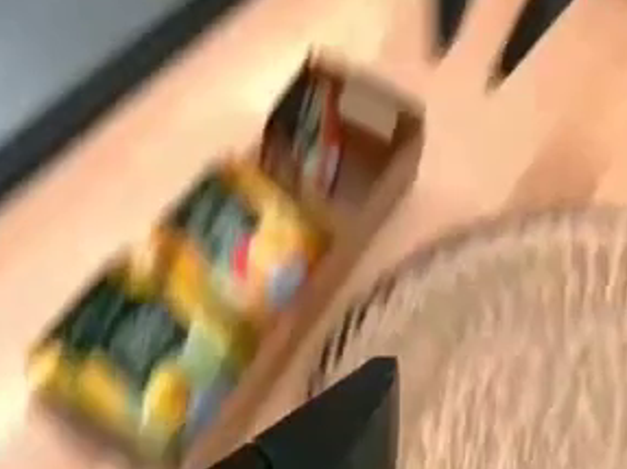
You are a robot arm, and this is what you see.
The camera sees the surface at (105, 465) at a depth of 36.1 centimeters.
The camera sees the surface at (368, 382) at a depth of 9.5 centimeters.
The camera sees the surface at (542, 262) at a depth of 43.3 centimeters.
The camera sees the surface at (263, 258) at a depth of 38.3 centimeters.
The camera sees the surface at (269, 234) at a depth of 38.9 centimeters.
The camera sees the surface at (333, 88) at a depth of 42.5 centimeters.
